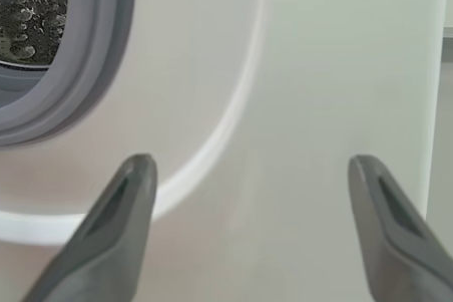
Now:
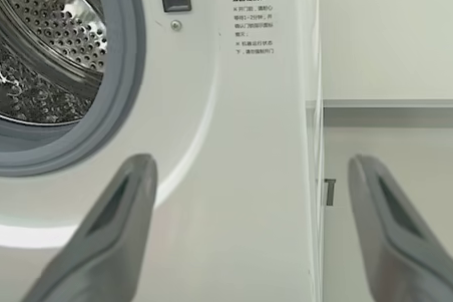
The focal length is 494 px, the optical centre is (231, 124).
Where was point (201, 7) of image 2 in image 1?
out of view
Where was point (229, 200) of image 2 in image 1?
[283, 208]
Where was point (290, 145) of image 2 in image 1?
[399, 131]
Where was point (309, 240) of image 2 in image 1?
hidden
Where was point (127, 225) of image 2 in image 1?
on the gripper
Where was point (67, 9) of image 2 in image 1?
out of view
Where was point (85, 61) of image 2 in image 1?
out of view
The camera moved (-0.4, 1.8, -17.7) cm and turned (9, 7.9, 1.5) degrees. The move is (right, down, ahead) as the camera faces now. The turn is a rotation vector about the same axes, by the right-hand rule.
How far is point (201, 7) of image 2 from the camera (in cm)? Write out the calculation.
Match in image 1: out of view, so can't triangulate
Depth ≈ 36.0 cm
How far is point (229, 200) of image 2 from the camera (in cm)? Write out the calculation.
Match in image 1: (283, 208)
Lens distortion: small
Without the rotation = (283, 208) rotated by (-9, -7.9, -1.5) degrees = (219, 290)
Parallax in y = 290 − 200 = 90 px
Pixels from centre = 290 − 124 = 166 px
Depth = (focal length × move down − pixels from centre × move ahead) ÷ parallax = (494 × 1.8 − 166 × (-17.7)) ÷ 90 = (889.2 − (-2938.2)) ÷ 90 = 3827.4 ÷ 90 = 42.5 cm
